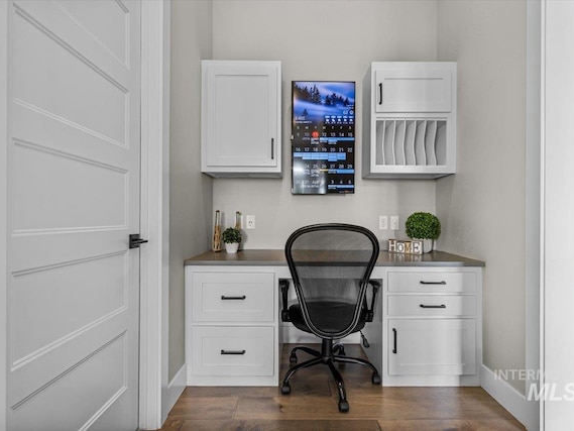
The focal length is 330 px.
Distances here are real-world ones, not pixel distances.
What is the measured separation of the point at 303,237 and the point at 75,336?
3.56 feet

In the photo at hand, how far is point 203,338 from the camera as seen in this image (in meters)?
2.04

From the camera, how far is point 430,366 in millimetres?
2026

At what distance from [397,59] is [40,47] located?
2.55 m

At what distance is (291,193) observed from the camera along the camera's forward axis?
9.02ft

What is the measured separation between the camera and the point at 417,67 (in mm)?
2314

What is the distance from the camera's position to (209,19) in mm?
2642

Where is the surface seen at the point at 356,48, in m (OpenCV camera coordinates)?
(0.58, -1.39, 2.74)

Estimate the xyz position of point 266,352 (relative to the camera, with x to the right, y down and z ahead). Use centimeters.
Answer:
(-12, 84, 204)

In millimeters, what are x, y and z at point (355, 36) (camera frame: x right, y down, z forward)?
(574, -1490, 2745)

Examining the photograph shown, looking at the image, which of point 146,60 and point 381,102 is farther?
point 381,102

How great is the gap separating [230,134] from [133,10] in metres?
0.95

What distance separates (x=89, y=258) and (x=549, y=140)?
202 centimetres

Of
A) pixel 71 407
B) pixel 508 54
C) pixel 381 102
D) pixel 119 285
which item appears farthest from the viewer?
pixel 381 102

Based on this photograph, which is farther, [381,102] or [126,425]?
[381,102]

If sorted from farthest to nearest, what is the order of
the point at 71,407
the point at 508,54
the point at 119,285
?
the point at 508,54 > the point at 119,285 > the point at 71,407

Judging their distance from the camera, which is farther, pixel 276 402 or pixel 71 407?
pixel 276 402

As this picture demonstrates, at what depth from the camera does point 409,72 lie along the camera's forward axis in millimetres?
2316

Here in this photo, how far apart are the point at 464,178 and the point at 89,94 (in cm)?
222

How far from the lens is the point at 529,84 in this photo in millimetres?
1590

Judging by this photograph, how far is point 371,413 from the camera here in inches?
69.7

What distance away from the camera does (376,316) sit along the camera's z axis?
2.17 metres

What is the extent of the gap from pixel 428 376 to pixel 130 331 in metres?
1.74
